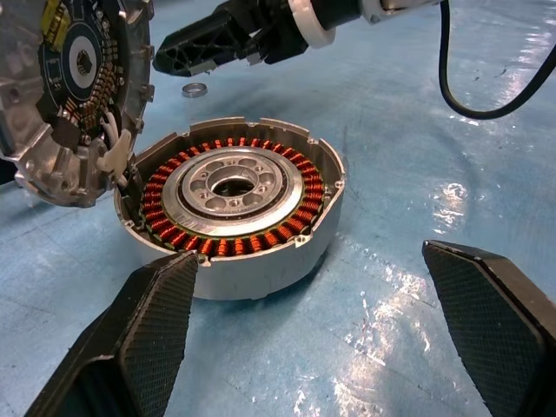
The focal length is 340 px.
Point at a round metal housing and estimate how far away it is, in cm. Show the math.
Location: (230, 199)
Edges: (115, 208), (340, 208)
Apparent size = 340 − 115 = 225 px
Real size ≈ 9.1 cm
Distance = focal length × real size ÷ apparent size = 340 × 9.1 ÷ 225 = 13.8 cm
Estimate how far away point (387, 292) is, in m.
0.150
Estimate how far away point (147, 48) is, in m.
0.143
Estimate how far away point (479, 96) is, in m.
0.304
